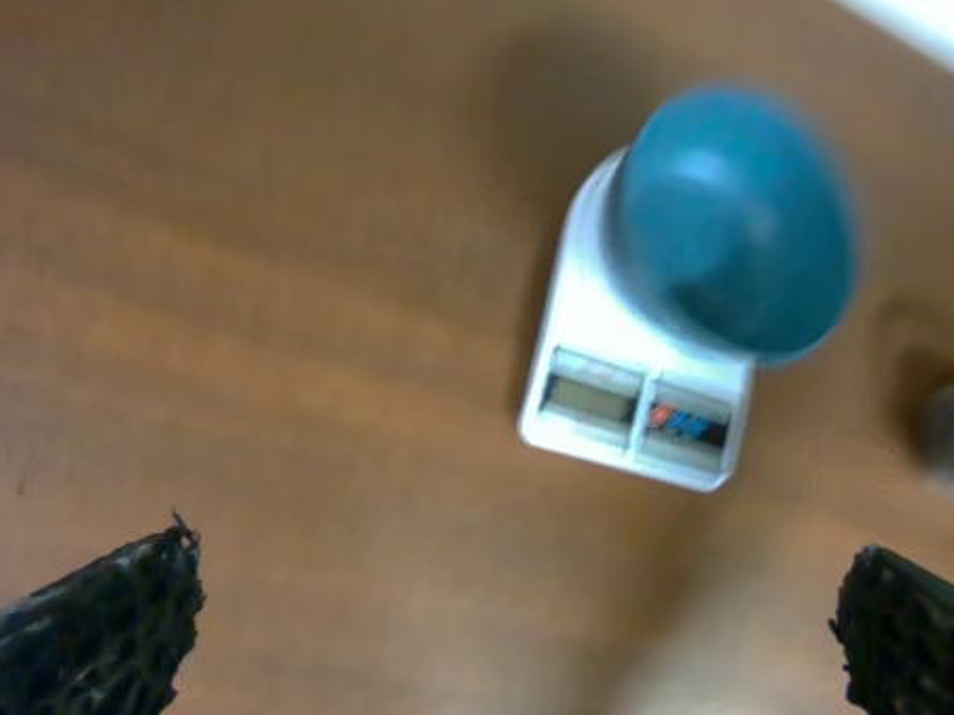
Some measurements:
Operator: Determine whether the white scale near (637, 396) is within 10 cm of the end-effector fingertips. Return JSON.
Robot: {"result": false}
